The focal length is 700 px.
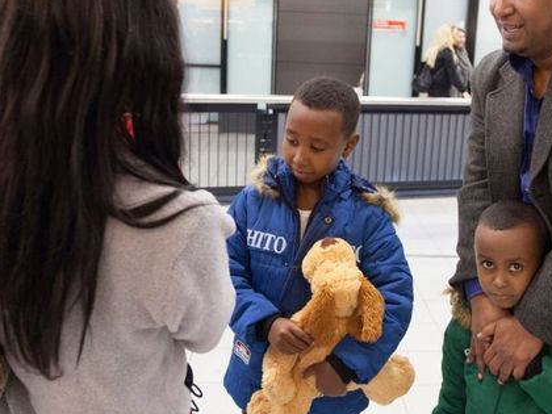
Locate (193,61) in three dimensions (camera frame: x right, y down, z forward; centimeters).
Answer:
(-105, -190, 932)

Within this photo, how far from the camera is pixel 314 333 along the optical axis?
150 centimetres

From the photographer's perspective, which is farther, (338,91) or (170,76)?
(338,91)

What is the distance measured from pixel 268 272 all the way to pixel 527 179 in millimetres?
635

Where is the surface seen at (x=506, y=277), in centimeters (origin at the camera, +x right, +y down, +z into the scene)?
(46, 14, 134)

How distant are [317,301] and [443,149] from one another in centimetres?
487

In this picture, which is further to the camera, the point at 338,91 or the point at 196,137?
the point at 196,137

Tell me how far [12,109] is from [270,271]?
827mm

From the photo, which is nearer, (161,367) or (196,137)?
(161,367)

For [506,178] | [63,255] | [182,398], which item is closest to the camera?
[63,255]

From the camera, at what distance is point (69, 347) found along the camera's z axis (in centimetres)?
104

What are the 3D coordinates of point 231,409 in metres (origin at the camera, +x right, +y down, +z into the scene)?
(-0.17, 0.83, 2.85)

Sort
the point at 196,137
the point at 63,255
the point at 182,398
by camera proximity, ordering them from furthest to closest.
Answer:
1. the point at 196,137
2. the point at 182,398
3. the point at 63,255

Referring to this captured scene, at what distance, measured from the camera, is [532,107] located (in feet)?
4.55

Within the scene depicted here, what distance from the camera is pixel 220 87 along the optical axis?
9547 millimetres

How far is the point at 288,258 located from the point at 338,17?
8.12 m

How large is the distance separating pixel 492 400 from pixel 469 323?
17 centimetres

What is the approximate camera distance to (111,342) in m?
1.04

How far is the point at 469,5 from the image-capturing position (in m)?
9.30

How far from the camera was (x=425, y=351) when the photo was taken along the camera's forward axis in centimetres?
340

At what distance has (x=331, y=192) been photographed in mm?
1621

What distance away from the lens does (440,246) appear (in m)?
4.98

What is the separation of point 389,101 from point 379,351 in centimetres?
440
